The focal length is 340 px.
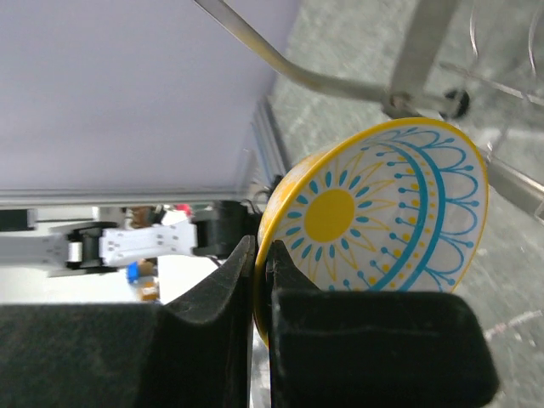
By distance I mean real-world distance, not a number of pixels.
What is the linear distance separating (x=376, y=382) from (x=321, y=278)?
160 millimetres

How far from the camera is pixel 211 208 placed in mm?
496

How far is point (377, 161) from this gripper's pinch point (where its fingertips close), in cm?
6.6

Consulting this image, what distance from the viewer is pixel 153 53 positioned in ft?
1.854

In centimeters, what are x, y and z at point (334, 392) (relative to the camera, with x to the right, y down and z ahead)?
(0.5, 1.7, 2.9)

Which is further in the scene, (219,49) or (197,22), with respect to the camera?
(219,49)

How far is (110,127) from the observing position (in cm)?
66.4

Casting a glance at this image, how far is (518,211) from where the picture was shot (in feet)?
0.723

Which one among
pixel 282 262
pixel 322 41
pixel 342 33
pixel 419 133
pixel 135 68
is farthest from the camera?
pixel 135 68

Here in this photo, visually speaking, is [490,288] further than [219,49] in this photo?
No

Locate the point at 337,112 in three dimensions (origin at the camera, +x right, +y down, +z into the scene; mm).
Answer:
(75, -114, 427)

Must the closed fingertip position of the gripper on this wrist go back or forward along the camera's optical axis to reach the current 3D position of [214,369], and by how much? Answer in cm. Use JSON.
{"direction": "back", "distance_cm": 8.7}

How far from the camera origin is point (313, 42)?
0.485 metres

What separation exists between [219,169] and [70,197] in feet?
1.157

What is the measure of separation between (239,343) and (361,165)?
10.6cm

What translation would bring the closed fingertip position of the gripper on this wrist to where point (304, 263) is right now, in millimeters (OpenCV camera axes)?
(17, 16, 32)

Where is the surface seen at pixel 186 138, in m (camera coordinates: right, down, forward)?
(-0.202, -0.139, 0.734)

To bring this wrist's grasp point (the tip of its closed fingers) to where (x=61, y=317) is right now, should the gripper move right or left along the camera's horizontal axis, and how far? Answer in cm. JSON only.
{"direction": "left", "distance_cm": 1.9}

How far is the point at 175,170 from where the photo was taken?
80.5cm

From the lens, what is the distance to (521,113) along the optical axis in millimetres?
218

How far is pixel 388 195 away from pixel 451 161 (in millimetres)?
35

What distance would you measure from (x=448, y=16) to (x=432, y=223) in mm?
136

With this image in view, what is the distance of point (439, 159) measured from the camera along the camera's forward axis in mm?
159

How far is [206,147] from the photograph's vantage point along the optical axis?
2.534ft

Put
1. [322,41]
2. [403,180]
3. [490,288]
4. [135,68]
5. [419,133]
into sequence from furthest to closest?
[135,68], [322,41], [490,288], [403,180], [419,133]

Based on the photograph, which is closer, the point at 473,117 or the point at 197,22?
the point at 473,117

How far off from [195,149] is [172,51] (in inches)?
9.45
